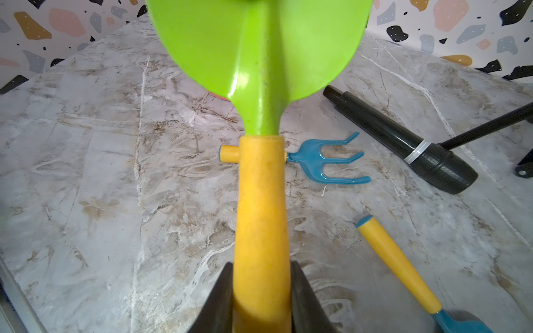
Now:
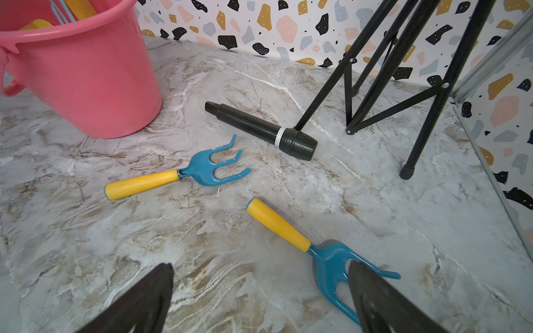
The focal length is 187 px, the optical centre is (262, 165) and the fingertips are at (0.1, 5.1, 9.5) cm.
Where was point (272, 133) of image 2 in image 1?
[408, 144]
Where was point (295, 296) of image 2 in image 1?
out of view
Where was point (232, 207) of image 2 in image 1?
[338, 215]
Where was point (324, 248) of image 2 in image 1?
[459, 321]
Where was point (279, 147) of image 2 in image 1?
[412, 163]
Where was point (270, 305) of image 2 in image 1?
out of view
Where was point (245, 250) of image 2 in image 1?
[346, 272]
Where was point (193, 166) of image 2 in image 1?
[301, 153]
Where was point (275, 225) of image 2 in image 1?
[396, 262]
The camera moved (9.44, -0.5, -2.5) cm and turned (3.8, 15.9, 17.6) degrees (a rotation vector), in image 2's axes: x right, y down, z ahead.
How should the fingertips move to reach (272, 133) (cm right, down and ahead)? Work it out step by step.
Same point in image 1: (408, 144)
Lens distortion: small
With the camera's turn undone = (408, 144) rotated by (-3.8, -15.9, -17.6) degrees = (329, 129)
Shift in x = 329 - 272 = 57 px
Pixels from centre = 329 - 262 = 67 px
Depth = (focal length * move right - pixels from centre * move ahead) / shift = (187 * 9.44 - 67 * (-2.5)) / 57 = (1765.28 - (-167.5)) / 57 = 1932.78 / 57 = 33.9 cm
Right of the camera ~ 1.8 cm
Down from the camera ~ -5.4 cm
From the fingertips = (right, down, depth) - fingertips = (1.8, -5.4, 33.9) - (0.1, 5.1, 9.5) = (1.7, -10.5, 24.4) cm
Between the fingers? no
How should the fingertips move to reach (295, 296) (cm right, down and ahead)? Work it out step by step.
Same point in image 1: out of view, so can't triangulate
Depth ~ 24.0 cm
Right of the camera ~ 4.2 cm
Down from the camera ~ 15.7 cm
From the fingertips = (right, down, depth) - fingertips = (4.2, 15.7, 24.0) - (0.1, 5.1, 9.5) = (4.1, 10.6, 14.5) cm
Between the fingers? no
